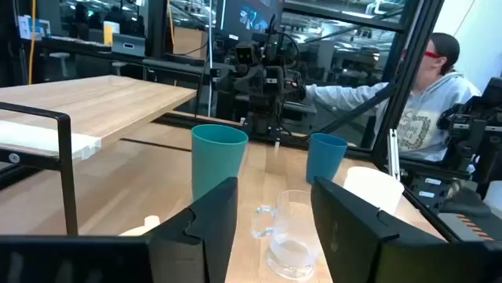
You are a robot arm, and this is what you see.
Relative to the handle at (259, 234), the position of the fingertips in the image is higher.
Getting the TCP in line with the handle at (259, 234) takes 3 millimeters left and 179 millimeters down.
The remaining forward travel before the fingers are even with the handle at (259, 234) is 187 millimeters.
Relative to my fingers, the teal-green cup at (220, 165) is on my left.
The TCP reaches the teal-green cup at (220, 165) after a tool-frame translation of 57 millimeters left, 96 millimeters down and 233 millimeters forward.
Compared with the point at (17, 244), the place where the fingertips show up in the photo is higher.
